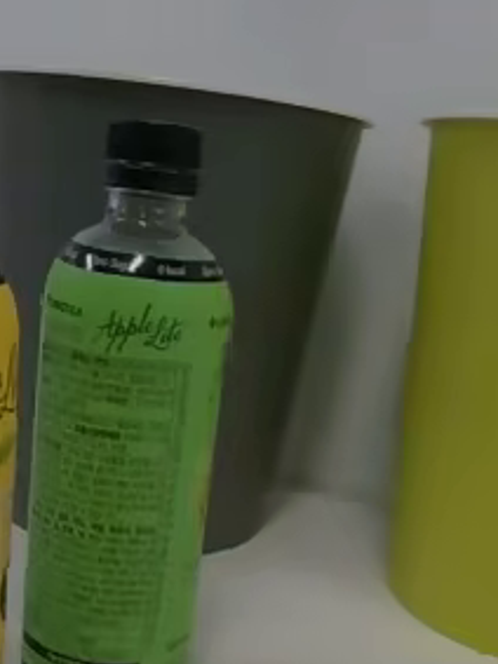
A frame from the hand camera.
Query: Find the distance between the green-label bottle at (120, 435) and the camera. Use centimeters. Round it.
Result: 29 cm
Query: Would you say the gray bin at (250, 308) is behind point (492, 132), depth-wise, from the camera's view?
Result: yes
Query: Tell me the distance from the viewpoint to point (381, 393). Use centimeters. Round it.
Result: 59 cm
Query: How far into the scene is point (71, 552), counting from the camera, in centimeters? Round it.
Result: 30 cm
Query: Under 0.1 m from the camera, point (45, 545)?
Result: no
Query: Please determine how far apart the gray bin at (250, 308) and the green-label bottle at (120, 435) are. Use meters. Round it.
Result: 0.17 m
